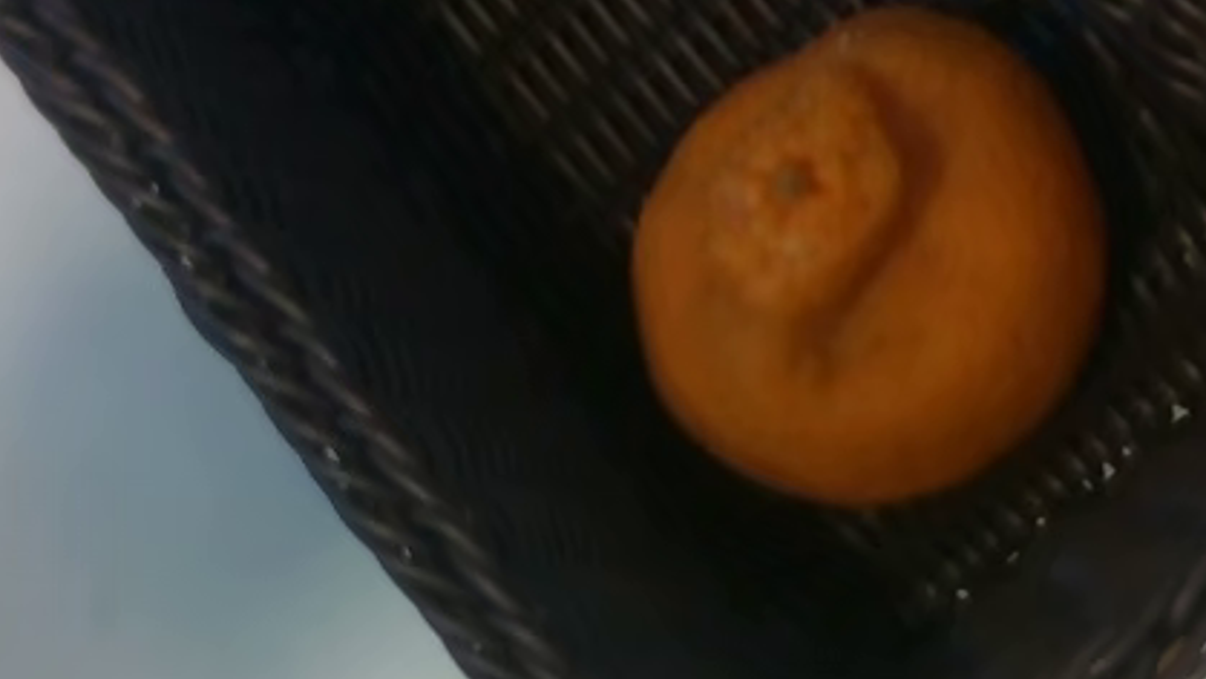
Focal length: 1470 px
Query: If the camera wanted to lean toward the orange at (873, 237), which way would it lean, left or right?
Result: right
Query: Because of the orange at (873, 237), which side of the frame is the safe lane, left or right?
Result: left
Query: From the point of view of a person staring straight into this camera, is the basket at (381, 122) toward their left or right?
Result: right
